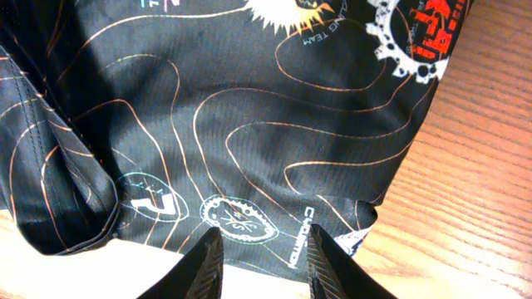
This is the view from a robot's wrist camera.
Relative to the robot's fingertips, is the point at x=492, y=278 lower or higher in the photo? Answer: Lower
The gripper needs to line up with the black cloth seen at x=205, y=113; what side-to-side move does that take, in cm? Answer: Left 2.7 cm
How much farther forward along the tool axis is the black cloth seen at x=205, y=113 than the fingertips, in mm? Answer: 48 mm
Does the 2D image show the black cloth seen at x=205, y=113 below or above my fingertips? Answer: Above
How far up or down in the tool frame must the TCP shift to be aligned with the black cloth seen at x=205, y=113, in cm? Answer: Up 3.4 cm
